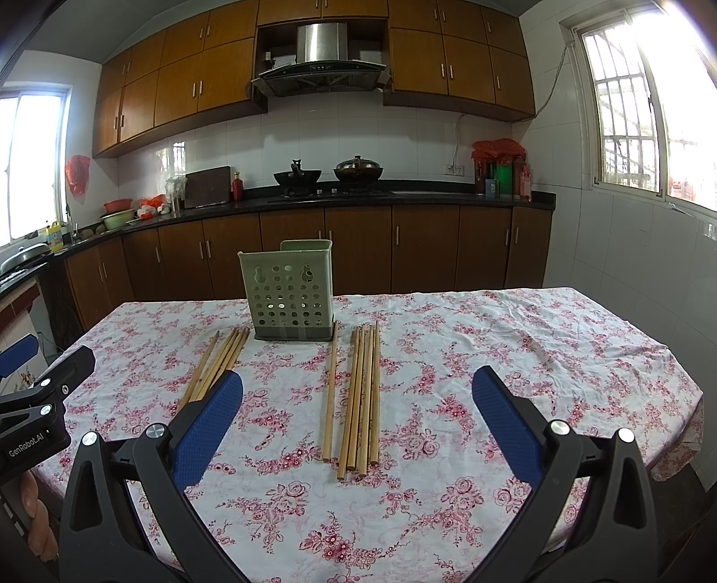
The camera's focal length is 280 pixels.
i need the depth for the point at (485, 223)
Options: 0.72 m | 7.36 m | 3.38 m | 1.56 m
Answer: 1.56 m
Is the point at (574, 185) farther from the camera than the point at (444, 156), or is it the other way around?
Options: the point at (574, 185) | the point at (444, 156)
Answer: the point at (444, 156)
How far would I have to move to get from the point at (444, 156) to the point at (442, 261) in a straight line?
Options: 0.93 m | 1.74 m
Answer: 0.93 m
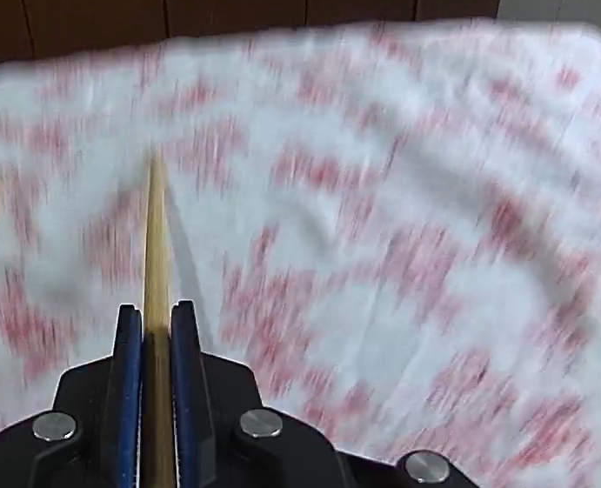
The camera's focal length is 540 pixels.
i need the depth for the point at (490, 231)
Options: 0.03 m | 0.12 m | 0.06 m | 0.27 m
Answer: 0.27 m
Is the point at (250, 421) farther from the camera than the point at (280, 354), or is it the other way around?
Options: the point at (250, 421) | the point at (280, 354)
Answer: the point at (280, 354)
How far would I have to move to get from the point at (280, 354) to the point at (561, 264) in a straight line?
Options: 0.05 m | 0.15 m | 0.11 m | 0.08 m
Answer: 0.15 m
